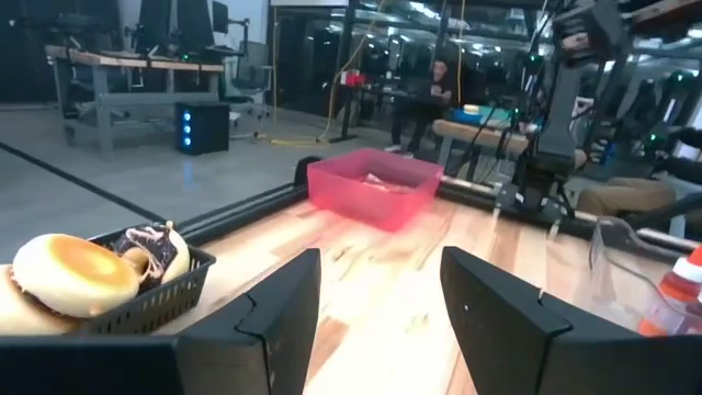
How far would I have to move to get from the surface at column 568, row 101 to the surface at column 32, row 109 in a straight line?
484.9 cm
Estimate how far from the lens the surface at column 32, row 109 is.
364.8 cm
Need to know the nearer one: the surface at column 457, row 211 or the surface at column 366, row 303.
the surface at column 366, row 303
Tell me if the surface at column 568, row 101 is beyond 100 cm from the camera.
no
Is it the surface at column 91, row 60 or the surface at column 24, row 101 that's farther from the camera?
the surface at column 24, row 101
